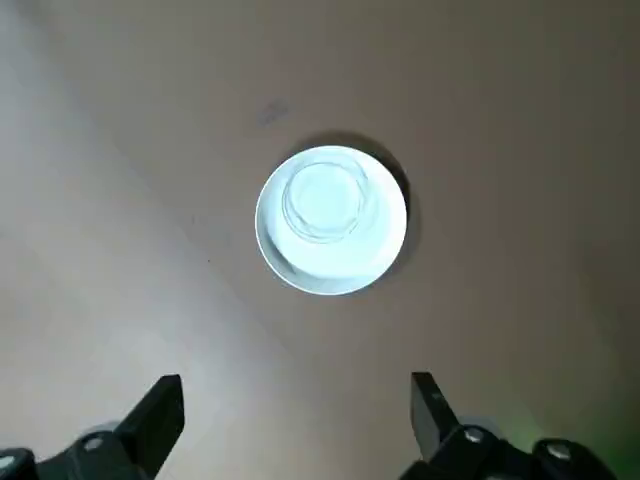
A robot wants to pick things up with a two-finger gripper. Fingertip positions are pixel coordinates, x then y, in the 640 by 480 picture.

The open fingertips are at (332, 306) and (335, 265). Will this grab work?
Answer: Yes

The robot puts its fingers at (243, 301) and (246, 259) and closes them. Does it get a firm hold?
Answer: No

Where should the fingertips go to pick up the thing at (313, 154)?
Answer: [[243, 209], [285, 210]]

